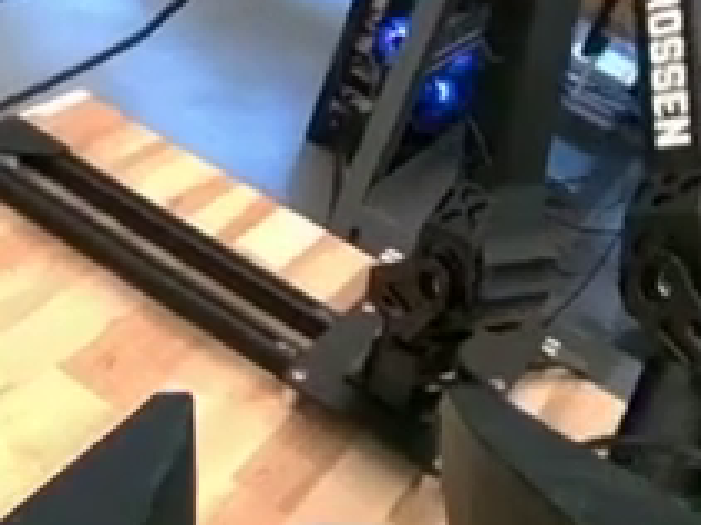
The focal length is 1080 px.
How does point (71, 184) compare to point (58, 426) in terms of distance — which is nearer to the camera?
point (58, 426)

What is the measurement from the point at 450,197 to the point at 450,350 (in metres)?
0.097

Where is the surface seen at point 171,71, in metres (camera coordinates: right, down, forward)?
(-0.510, -0.540, 2.997)

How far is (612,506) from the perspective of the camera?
81 millimetres

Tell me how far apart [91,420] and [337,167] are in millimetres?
2187

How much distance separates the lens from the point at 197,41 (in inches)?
125.63

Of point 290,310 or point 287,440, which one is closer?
point 287,440

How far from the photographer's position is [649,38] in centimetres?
55.0

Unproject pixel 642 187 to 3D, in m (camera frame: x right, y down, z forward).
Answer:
(0.144, -0.037, 0.554)

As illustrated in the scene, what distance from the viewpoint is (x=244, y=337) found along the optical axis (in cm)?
74.3

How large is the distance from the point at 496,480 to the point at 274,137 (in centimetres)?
278.9

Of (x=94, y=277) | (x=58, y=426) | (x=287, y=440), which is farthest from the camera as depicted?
(x=94, y=277)

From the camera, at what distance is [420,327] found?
0.678m

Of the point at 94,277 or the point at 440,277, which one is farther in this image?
the point at 94,277

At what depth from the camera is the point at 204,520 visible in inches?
24.16

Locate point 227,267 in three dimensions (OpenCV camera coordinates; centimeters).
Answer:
(-9.3, 0.3, 79.6)

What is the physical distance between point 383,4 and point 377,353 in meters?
2.103

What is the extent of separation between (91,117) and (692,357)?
583 mm

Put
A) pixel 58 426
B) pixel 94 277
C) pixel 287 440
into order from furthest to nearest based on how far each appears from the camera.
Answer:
pixel 94 277, pixel 287 440, pixel 58 426

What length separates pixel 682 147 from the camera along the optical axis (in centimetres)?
53.7

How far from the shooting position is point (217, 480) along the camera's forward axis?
2.113 feet

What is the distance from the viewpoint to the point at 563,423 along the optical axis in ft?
2.617

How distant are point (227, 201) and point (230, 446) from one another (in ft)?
0.918
